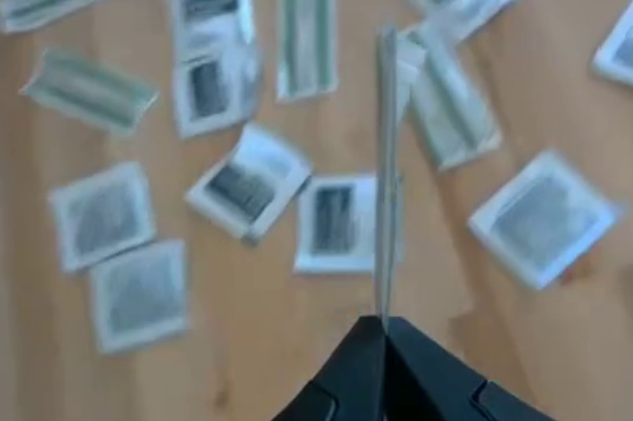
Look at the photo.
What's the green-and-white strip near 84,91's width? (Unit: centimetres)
About 3.6 cm across.
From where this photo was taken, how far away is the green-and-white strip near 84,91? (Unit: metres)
About 0.321 m.
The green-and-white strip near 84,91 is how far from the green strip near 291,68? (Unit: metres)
0.133 m
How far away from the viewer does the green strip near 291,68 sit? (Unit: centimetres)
That's 30.3 cm.
